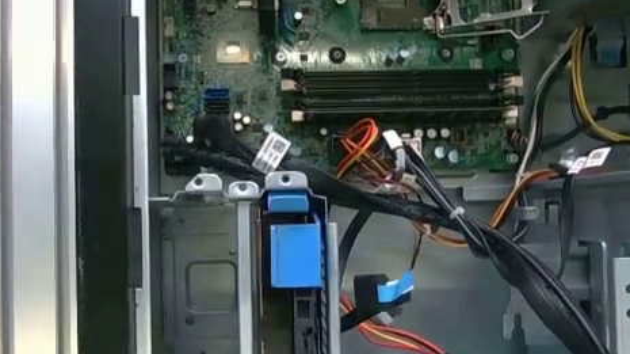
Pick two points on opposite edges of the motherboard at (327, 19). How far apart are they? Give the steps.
Actual size ≈ 23.7 cm
Endpoints: (163, 19), (519, 19)
Size in pixels = 519 − 163 = 356 px
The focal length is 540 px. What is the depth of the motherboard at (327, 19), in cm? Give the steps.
Distance from the camera = focal length × actual size ÷ size in pixels = 540 × 23.7 ÷ 356 = 35.9 cm
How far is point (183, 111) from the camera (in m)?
0.365
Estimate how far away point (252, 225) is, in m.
0.229
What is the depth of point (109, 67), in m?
0.208
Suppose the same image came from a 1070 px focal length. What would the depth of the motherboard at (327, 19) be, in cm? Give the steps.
Distance from the camera = focal length × actual size ÷ size in pixels = 1070 × 23.7 ÷ 356 = 71.2 cm
